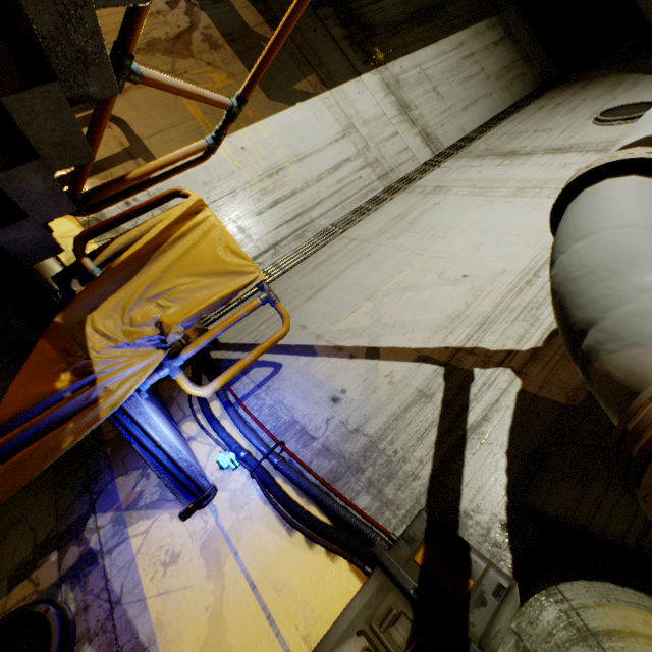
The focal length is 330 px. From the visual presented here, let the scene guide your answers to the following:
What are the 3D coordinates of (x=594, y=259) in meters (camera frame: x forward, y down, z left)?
(1.31, -0.27, -1.08)

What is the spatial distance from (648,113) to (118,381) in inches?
149

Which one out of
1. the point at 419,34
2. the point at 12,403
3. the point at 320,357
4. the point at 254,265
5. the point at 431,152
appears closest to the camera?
the point at 12,403

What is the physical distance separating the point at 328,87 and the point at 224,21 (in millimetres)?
1945

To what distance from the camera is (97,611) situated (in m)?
2.02

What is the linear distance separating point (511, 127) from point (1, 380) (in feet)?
30.4

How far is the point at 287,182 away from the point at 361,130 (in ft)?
6.34

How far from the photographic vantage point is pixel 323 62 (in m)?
6.00

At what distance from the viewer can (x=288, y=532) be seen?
2031mm

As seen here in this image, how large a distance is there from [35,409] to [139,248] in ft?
4.29

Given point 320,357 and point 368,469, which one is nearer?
point 368,469

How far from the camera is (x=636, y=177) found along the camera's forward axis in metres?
1.59

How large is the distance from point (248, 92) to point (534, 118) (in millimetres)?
6825

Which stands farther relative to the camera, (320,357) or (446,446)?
(320,357)

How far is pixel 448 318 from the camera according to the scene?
303cm

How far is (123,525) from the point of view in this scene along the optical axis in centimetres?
243

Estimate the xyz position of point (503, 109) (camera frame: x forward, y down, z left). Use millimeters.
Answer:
(7578, -5032, -4132)

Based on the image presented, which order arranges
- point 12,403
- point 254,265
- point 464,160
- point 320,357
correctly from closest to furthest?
point 12,403, point 254,265, point 320,357, point 464,160

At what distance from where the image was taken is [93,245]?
4.22m

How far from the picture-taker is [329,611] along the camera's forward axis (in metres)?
1.68

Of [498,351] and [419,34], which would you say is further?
[419,34]

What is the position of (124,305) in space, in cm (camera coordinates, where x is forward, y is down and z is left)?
(252, -16, 155)

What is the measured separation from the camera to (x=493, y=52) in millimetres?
7812
